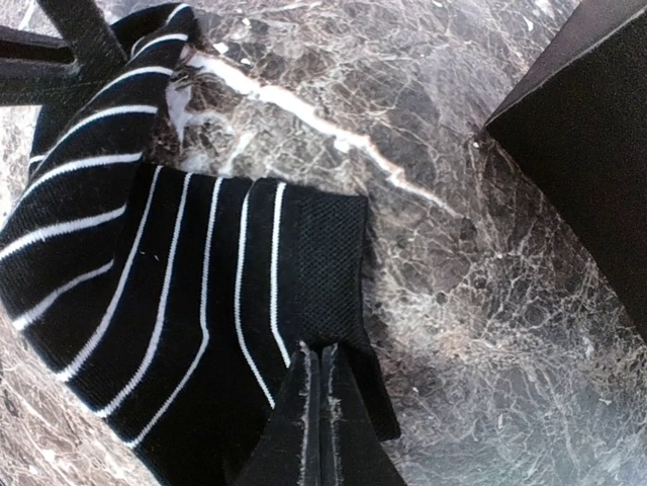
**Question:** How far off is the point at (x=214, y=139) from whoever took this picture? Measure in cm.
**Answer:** Around 9.4 centimeters

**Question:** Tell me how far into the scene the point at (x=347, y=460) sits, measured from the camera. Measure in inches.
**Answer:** Around 1.7 inches

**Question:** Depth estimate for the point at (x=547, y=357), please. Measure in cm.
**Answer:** Around 9.1 centimeters

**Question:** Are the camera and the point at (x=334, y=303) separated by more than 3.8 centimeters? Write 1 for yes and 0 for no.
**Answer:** 1

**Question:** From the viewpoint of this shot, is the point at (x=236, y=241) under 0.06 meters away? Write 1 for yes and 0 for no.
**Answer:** 0

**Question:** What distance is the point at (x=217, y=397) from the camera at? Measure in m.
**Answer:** Around 0.086 meters

